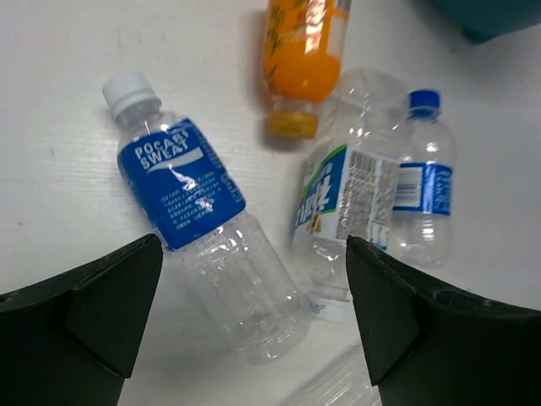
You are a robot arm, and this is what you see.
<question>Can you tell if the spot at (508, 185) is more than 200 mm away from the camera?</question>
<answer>Yes</answer>
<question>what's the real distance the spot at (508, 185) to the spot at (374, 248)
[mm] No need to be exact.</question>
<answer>Approximately 361 mm</answer>
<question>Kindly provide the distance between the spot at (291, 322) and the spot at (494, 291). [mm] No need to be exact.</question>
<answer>Approximately 260 mm</answer>
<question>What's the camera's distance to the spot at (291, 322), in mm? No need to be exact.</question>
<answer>Approximately 263 mm</answer>
